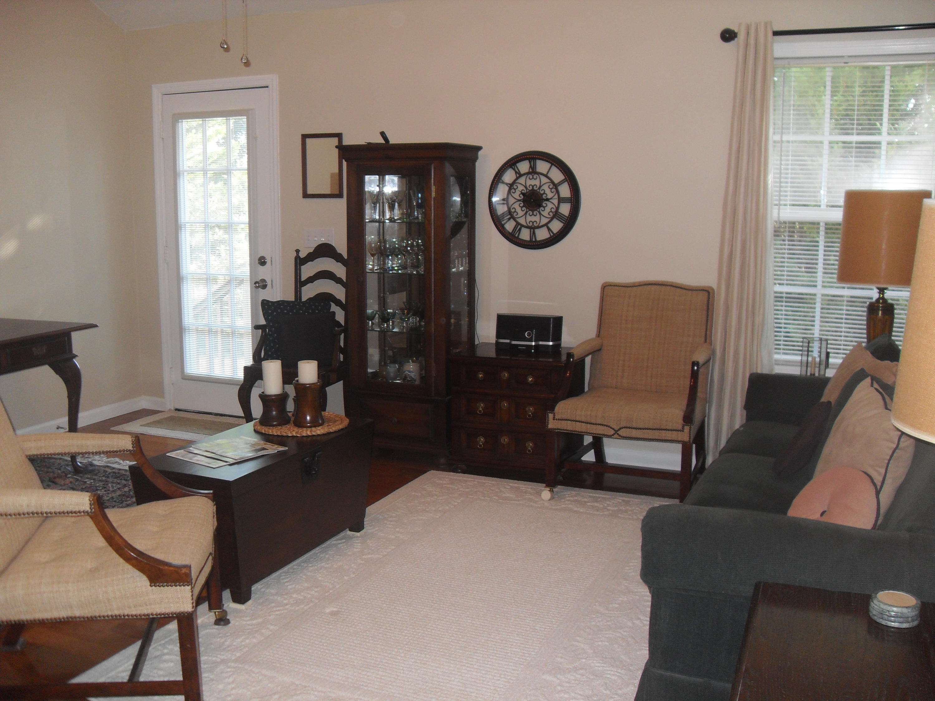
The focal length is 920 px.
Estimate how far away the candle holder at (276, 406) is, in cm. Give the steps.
Edge pixels: (274, 393), (274, 426)
Actual span ≈ 13.2 cm
Apparent span = 426 - 393 = 33 px
Distance = focal length · actual span / apparent span = 920 · 13.2 / 33 = 368.0 cm
